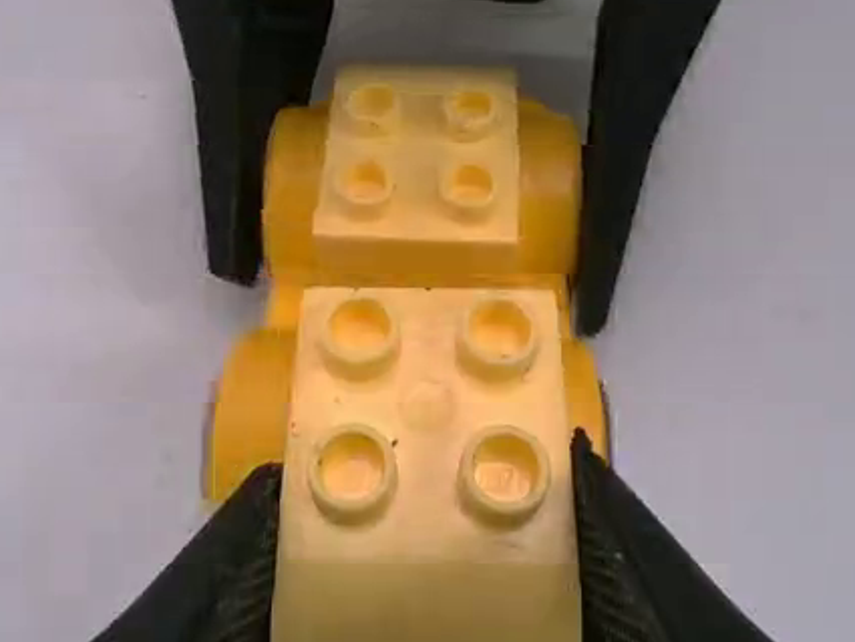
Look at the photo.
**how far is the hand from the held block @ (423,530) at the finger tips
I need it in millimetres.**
12

